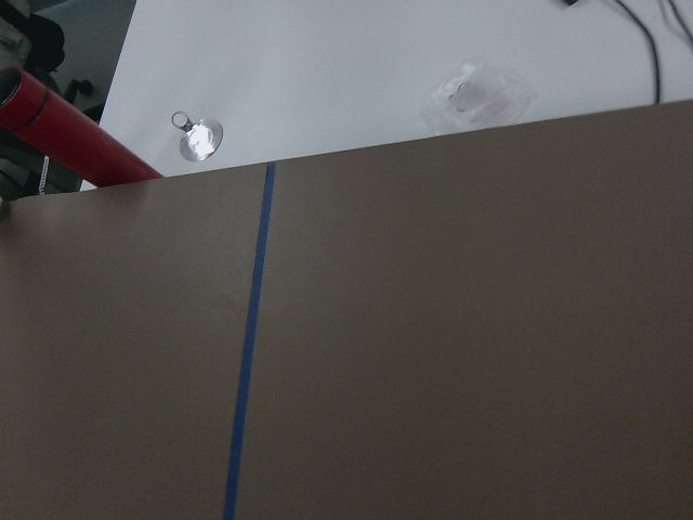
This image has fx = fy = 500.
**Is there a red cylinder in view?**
yes

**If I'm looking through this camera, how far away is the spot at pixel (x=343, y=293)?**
approx. 41.8 cm

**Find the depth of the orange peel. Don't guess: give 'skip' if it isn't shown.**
skip

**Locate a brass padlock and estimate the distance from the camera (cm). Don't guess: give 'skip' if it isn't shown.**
skip

